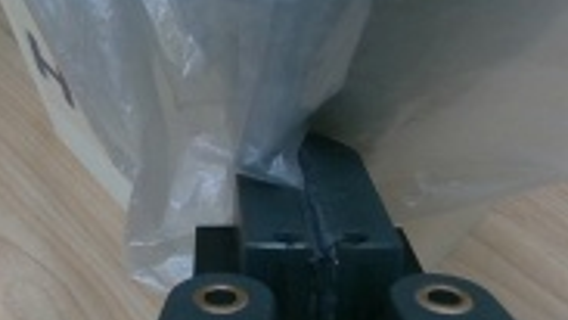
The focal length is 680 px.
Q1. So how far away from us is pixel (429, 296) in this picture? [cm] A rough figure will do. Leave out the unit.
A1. 7

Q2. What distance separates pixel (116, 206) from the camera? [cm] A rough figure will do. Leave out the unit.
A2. 22

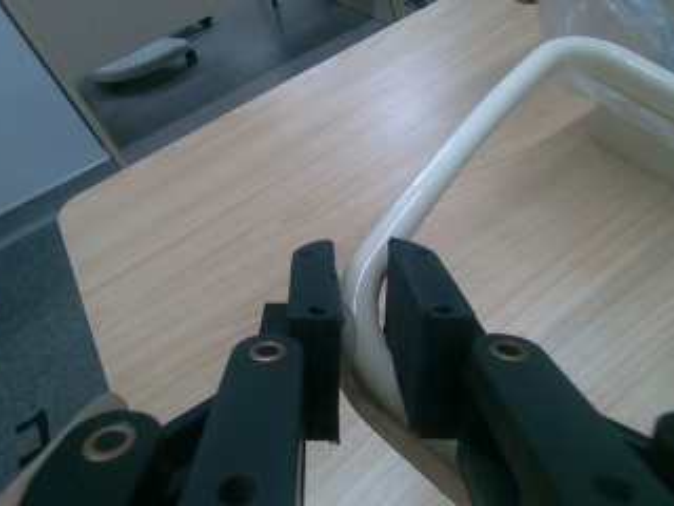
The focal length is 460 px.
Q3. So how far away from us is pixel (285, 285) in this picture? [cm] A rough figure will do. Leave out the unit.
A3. 32

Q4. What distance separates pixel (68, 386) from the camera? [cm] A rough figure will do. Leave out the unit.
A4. 100

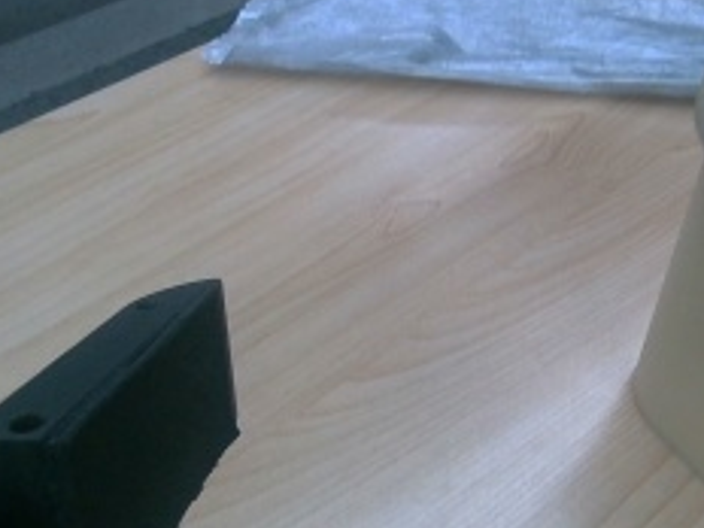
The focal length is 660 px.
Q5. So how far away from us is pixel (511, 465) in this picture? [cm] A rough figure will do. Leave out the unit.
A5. 23

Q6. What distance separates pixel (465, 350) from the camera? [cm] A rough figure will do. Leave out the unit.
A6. 26

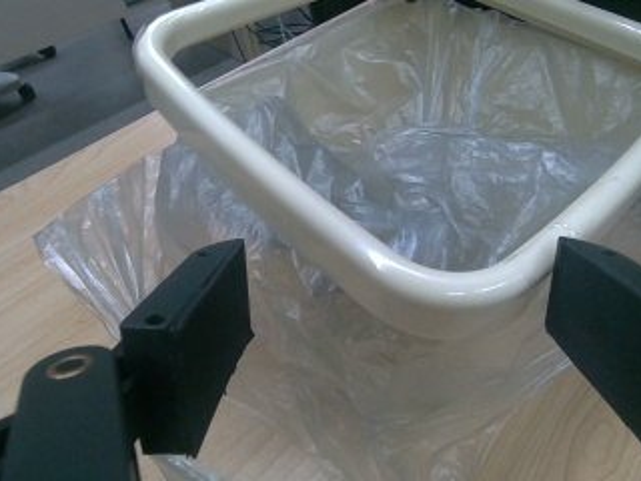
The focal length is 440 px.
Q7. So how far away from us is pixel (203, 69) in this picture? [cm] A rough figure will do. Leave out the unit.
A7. 172

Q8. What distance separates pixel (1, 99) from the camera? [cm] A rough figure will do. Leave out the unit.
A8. 173

